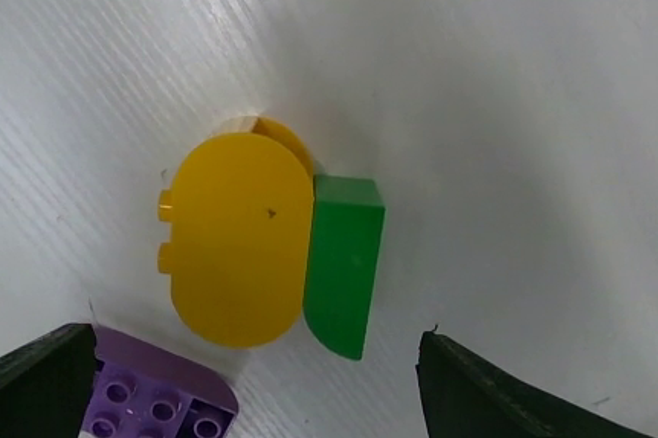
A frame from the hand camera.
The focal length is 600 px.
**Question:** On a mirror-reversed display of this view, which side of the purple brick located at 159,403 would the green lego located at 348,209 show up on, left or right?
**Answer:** Left.

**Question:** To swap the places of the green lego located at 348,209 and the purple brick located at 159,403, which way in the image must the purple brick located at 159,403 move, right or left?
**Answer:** Right.

